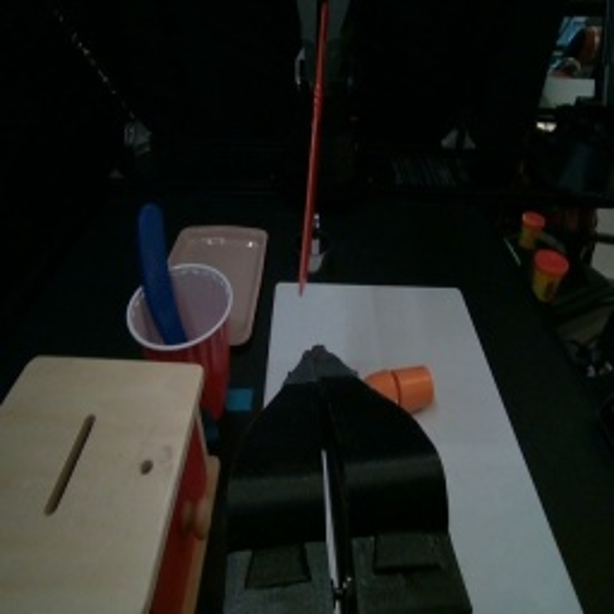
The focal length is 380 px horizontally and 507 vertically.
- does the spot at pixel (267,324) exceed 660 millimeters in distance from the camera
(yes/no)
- no
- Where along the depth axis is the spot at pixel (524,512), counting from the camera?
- 34.7 centimeters or so.
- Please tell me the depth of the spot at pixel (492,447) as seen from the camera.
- 38.8 centimeters from the camera.
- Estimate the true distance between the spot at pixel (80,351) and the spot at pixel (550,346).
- Close to 59.4 centimeters.
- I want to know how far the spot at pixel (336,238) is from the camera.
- Approximately 61.9 centimeters.
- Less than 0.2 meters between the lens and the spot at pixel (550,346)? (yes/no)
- no
